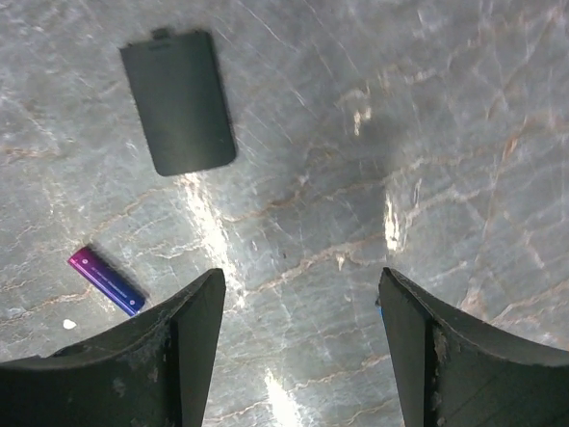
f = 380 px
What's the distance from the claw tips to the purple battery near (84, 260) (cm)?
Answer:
around 11.6 cm
